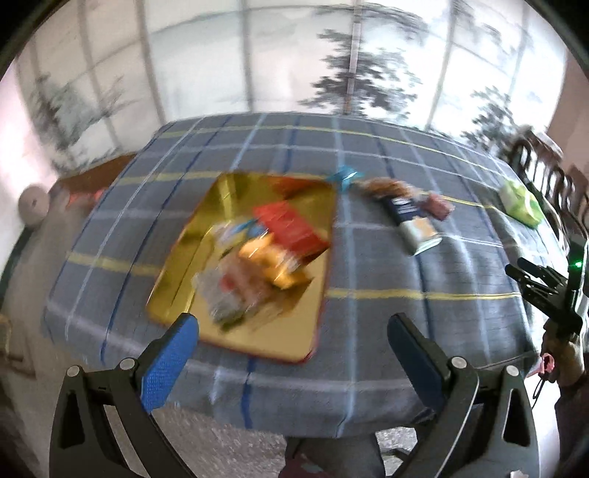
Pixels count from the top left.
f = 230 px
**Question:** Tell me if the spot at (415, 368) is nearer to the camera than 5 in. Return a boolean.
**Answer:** true

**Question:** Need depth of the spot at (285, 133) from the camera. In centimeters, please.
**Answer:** 50.6 cm

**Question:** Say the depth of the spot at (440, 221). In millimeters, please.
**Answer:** 339 mm

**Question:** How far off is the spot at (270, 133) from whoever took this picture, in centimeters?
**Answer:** 50.8 cm

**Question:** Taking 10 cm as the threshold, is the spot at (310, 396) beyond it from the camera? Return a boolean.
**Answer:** true

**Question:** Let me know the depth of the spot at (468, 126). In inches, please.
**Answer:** 35.2 in

